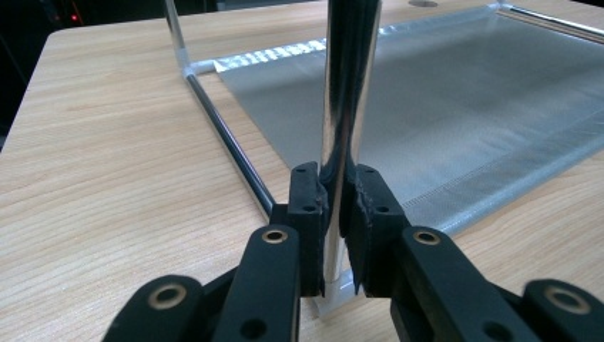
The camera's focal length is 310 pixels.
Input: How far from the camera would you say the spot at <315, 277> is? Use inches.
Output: 3.2 inches
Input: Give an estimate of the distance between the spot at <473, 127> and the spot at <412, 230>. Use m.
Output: 0.206 metres
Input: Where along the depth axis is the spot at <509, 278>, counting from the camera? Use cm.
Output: 14.6 centimetres
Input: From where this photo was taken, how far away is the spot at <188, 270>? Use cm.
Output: 14.9 centimetres
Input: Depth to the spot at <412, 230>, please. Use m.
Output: 0.073 metres
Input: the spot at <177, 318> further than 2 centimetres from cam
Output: Yes
